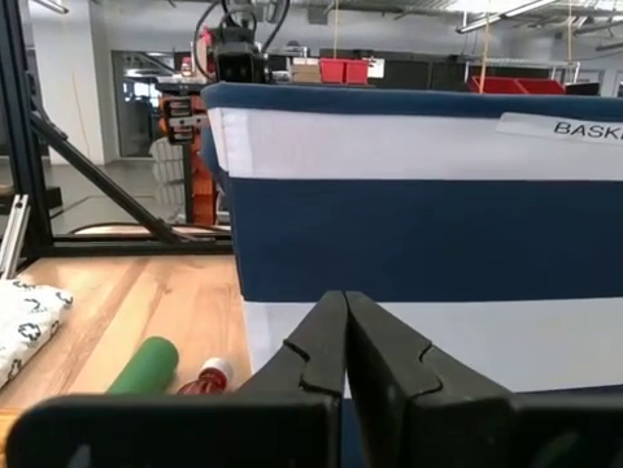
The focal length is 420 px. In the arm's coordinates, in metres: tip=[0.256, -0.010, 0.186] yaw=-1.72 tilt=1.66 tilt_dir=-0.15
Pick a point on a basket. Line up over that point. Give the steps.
Basket: at (469, 222)
Spot straight below the gripper: below the picture
Gap right in the picture ~ 0.068 m
Gap up in the picture ~ 0.088 m
Picture right, in the arm's axes = (cos(yaw), sin(yaw)) = (cos(-1.72), sin(-1.72)) = (-0.149, -0.989)
Picture up, in the arm's axes = (-sin(yaw), cos(yaw)) = (0.989, -0.149)
Move = gap right * picture right + gap up * picture up = 0.068 * (-0.149, -0.989) + 0.088 * (0.989, -0.149) = (0.077, -0.080) m
Target = tip + move = (0.256, -0.010) + (0.077, -0.080) = (0.333, -0.090) m
Distance to move = sqrt(0.077**2 + (-0.080)**2) = 0.111 m
Lined up before the move (within 0.02 m)? 0.111 >= 0.02, so no
